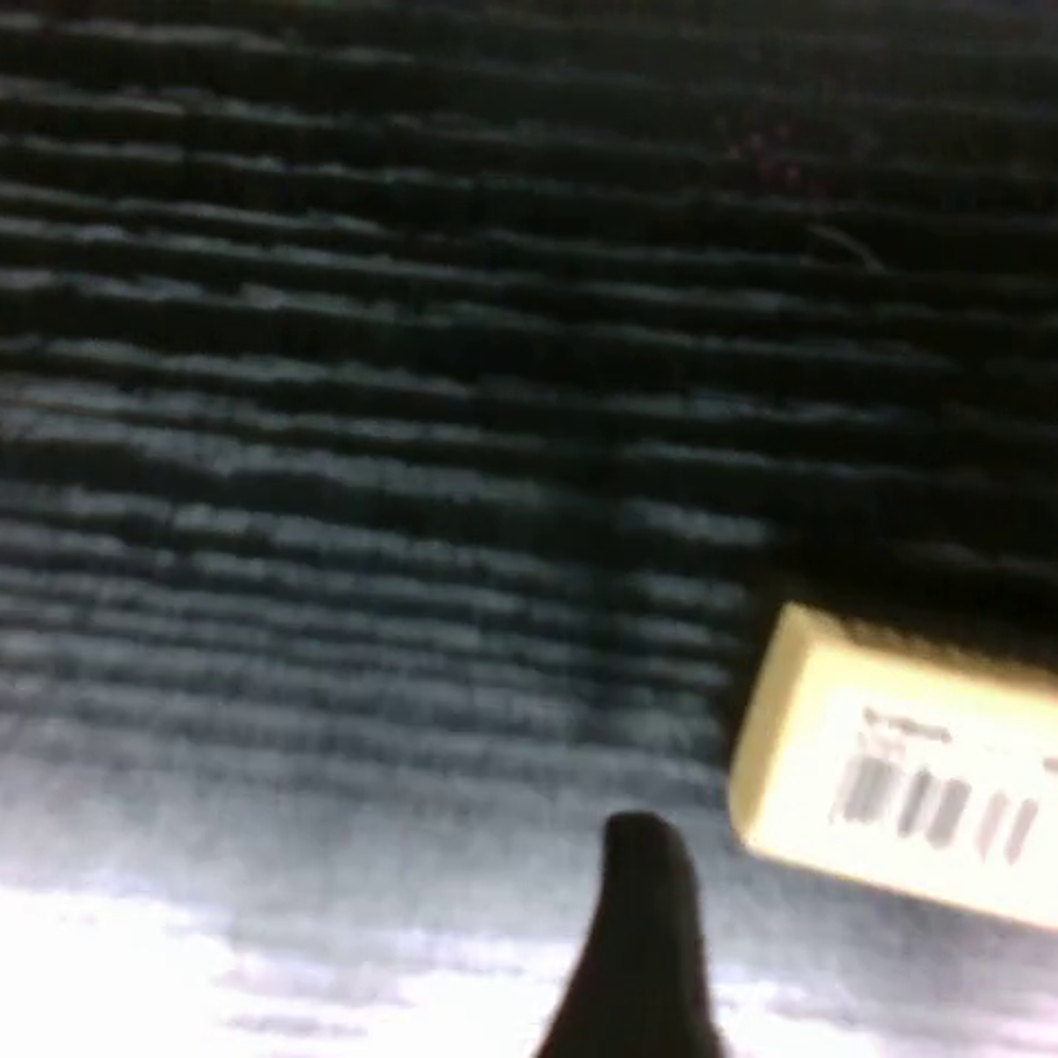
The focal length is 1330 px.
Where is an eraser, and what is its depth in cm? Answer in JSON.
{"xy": [940, 763], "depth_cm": 13.3}
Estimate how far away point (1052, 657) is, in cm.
14.6
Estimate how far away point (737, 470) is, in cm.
14.0
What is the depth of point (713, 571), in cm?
14.4
